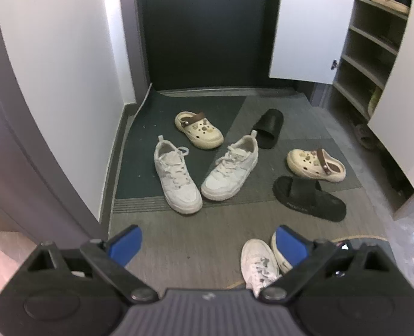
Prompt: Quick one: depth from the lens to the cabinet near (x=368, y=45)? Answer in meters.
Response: approximately 0.82 meters

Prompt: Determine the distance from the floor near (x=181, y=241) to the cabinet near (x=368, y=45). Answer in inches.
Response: approximately 51 inches

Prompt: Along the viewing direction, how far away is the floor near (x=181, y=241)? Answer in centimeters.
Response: approximately 64 centimeters

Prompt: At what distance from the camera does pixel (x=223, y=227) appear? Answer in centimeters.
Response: approximately 67 centimeters

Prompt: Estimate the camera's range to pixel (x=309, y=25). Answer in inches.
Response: approximately 31 inches

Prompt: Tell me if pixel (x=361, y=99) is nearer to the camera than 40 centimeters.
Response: no

